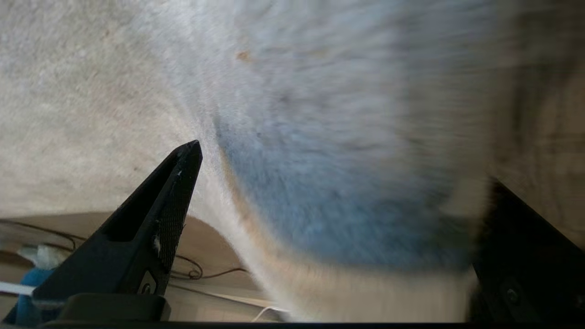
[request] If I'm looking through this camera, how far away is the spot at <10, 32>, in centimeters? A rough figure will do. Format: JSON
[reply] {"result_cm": 17}
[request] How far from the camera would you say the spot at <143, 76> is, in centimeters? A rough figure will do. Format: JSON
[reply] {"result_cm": 20}
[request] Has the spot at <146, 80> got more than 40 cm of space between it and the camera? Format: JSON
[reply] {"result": false}
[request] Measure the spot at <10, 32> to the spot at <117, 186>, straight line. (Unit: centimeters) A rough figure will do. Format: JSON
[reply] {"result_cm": 26}
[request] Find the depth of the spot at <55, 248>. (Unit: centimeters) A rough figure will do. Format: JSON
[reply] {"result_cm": 83}
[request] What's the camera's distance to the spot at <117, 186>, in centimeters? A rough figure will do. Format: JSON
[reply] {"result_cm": 40}
